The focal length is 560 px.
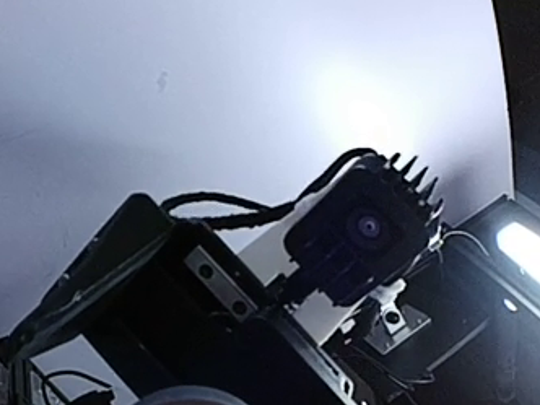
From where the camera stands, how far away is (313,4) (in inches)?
29.07

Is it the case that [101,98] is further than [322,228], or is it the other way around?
[101,98]

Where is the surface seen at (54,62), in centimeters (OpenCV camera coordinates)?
(-26.0, -17.6, 63.7)

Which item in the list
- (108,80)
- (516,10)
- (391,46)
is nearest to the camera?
(108,80)

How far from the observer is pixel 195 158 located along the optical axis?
76.8cm

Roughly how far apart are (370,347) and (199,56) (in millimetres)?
614

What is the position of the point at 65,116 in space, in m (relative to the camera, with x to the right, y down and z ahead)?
(-0.256, -0.112, 0.671)

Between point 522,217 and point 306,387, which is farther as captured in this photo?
point 522,217

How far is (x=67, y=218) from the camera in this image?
0.728m

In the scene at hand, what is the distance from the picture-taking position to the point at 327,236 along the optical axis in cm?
19.4

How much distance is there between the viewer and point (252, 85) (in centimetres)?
75.5

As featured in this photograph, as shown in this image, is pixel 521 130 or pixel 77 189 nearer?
pixel 77 189

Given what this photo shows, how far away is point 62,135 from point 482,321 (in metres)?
0.730

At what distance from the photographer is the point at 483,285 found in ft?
2.980

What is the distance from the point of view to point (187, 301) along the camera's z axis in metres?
0.230

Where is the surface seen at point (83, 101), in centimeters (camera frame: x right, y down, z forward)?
(-23.3, -13.0, 67.2)

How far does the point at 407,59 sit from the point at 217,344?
712mm

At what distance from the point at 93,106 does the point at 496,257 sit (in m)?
0.675

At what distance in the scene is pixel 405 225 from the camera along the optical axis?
17.8 cm

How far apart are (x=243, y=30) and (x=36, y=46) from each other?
0.875 ft

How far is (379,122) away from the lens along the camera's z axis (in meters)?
0.862

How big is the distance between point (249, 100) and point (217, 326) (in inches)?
22.34

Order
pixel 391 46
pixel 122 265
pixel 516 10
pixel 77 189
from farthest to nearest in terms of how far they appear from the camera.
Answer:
pixel 516 10 > pixel 391 46 > pixel 77 189 > pixel 122 265
